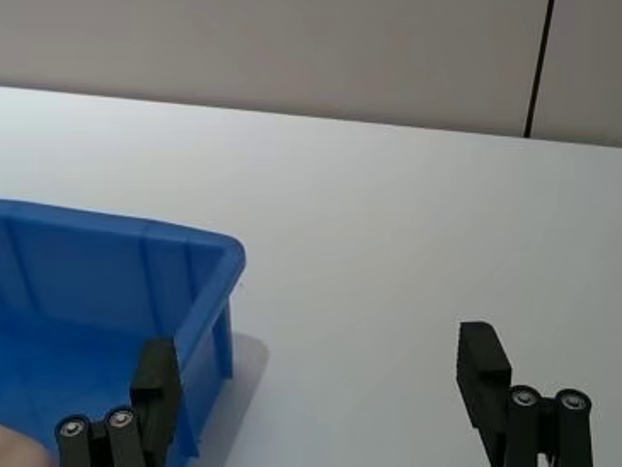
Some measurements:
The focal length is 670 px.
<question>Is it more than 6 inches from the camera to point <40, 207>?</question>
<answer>Yes</answer>
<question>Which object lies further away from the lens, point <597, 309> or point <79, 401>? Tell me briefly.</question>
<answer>Between point <597, 309> and point <79, 401>, the object deeper in the scene is point <597, 309>.</answer>
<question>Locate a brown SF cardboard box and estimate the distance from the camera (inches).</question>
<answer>I can't spot any brown SF cardboard box.</answer>
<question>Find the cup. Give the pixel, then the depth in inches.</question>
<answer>The camera can't see the cup from here.</answer>
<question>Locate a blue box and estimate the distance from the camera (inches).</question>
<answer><45, 265>, 13.4 inches</answer>
